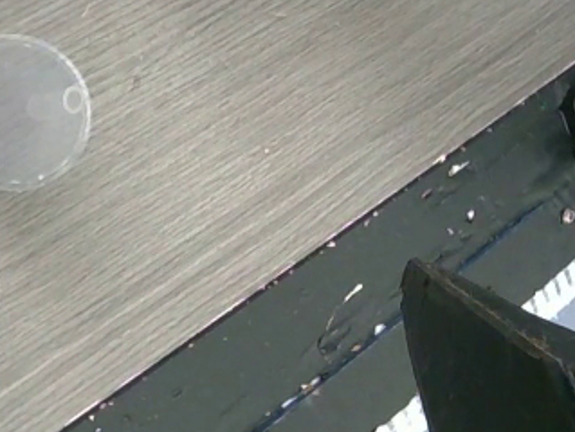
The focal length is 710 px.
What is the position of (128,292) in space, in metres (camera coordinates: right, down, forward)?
(-0.071, 0.034, 0.314)

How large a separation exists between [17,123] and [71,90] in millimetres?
27

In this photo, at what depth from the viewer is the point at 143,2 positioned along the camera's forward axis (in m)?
0.30

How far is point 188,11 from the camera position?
1.033ft

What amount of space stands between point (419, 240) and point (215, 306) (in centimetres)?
12.5

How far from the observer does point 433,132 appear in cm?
39.5

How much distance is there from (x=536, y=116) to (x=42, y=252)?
29.8cm

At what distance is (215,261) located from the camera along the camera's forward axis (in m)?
0.34

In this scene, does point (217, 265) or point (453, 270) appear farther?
point (453, 270)

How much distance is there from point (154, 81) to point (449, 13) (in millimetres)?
177

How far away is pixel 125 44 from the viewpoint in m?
0.30

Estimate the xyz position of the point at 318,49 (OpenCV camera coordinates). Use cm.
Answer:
(1.5, -8.3, 35.2)

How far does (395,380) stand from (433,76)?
0.547 ft

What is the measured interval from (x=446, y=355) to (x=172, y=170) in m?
0.21

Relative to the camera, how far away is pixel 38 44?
0.925 feet

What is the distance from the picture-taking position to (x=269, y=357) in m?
0.35

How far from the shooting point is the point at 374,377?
38.8 cm

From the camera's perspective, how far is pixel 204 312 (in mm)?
334

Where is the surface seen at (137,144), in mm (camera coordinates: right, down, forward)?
(-67, -32, 309)

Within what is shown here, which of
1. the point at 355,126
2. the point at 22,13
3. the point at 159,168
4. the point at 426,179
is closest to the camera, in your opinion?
the point at 22,13

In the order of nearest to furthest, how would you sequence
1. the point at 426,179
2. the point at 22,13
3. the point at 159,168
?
the point at 22,13
the point at 159,168
the point at 426,179

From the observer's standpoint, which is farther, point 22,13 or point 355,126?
point 355,126

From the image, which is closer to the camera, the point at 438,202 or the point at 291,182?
the point at 291,182
